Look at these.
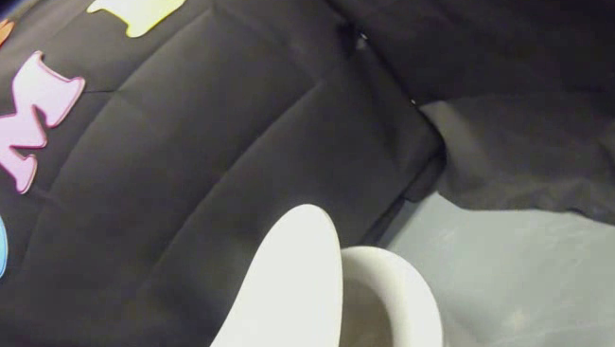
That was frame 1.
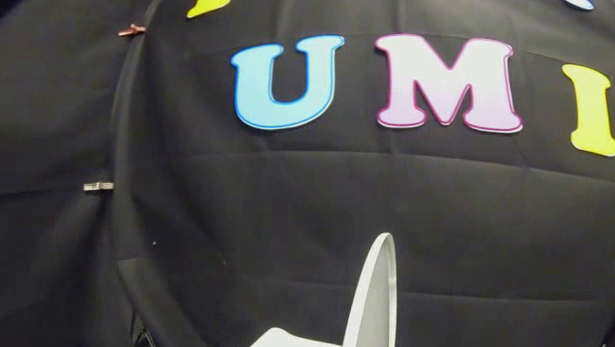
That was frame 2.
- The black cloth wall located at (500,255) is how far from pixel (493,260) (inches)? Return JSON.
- {"estimate_in": 0.9}
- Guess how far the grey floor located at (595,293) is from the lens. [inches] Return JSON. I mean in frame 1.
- {"estimate_in": 13.9}
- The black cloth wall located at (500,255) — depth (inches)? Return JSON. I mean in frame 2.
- {"estimate_in": 24.3}
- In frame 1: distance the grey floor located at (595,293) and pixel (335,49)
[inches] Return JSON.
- {"estimate_in": 32.2}
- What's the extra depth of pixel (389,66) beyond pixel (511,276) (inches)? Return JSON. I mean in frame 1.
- {"estimate_in": 8.4}
